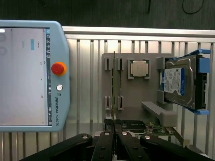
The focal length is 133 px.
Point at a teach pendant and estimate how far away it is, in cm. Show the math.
Position in the image: (30, 77)
Opposite edges: (34, 131), (35, 20)
Size in pixels = sqrt((35 - 34)**2 + (131 - 20)**2) = 111 px
True size ~ 29.3 cm
Distance = focal length * true size / size in pixels = 133 * 29.3 / 111 = 35.1 cm
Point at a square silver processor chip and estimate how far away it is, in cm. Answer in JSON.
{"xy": [139, 69], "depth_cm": 36.9}
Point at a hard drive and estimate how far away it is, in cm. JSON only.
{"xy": [181, 83], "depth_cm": 27.8}
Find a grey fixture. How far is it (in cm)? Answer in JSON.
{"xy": [134, 97], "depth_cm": 38.6}
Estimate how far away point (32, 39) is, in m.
0.341
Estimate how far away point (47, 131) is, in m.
0.358
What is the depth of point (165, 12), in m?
1.253
